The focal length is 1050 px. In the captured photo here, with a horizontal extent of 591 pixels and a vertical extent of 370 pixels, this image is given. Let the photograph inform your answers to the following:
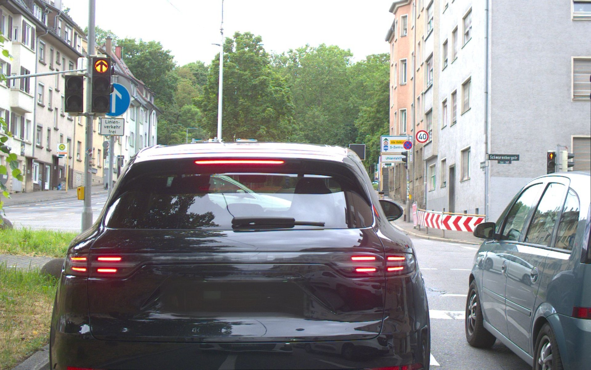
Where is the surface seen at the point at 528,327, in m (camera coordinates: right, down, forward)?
(1.66, 1.02, 7.45)

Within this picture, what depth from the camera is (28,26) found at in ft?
220

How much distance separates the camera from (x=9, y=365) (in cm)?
743

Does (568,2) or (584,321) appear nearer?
(584,321)

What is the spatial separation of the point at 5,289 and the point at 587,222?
6.59 m

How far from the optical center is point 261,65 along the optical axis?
64123 mm

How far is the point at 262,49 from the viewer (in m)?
62.8

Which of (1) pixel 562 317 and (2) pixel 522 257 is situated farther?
(2) pixel 522 257

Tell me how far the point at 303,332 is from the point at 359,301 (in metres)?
0.29

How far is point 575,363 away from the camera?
6.26 m

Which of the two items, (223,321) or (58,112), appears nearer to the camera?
(223,321)

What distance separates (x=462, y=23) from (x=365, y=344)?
4248 cm

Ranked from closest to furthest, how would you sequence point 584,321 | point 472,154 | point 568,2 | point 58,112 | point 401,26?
point 584,321 → point 568,2 → point 472,154 → point 401,26 → point 58,112

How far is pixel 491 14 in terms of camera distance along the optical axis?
38.2 meters

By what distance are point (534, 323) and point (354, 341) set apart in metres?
2.57

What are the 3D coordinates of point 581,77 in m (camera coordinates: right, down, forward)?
(9.85, -3.52, 36.04)

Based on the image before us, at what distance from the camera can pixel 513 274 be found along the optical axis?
785cm

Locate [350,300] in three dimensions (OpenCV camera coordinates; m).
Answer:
(0.26, 0.55, 4.90)

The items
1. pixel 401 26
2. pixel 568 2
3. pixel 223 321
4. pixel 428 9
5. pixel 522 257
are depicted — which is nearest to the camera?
pixel 223 321

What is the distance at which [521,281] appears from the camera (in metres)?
7.63

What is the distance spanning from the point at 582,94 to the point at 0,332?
30.1m

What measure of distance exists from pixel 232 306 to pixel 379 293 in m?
0.70

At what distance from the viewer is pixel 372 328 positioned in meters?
4.94
